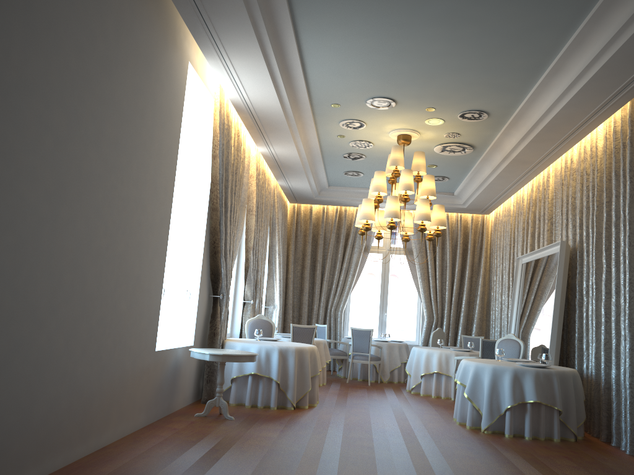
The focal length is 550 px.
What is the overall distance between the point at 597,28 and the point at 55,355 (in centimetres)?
565

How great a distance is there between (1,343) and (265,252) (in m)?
7.57

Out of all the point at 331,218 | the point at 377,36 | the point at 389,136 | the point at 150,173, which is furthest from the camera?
the point at 331,218

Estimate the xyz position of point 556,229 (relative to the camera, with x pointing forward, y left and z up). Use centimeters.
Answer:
(911, -397, 13)

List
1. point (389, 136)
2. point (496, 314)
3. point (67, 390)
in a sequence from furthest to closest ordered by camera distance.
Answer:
point (496, 314) → point (389, 136) → point (67, 390)

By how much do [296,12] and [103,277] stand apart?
3.24m

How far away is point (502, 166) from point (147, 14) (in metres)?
6.66

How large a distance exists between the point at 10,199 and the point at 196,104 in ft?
15.2

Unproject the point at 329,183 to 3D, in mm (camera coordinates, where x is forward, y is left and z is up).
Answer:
(12638, -292, 1247)

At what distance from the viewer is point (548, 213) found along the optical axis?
943 centimetres

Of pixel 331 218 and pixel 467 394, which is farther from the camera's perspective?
pixel 331 218

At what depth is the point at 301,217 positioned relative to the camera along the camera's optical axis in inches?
554

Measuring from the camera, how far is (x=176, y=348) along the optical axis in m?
6.52

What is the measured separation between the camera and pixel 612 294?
684 cm

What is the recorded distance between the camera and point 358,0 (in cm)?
533

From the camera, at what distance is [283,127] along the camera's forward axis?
8.31 meters

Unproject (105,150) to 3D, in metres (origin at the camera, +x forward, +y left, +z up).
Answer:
(4.46, 1.72, 0.71)

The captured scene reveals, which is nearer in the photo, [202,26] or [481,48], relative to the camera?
[202,26]

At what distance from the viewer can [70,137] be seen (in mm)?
3919

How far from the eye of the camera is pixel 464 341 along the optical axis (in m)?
11.9

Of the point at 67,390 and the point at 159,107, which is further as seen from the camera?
the point at 159,107

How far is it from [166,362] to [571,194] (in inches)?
251

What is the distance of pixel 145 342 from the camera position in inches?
219
